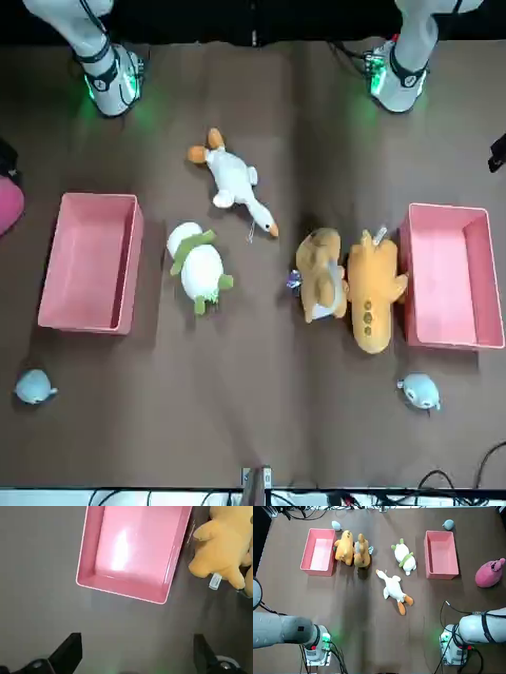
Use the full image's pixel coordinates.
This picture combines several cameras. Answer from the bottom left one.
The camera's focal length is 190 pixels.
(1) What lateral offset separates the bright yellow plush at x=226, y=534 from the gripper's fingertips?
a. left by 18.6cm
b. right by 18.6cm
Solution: b
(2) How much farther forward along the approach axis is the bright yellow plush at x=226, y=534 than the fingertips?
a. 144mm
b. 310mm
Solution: b
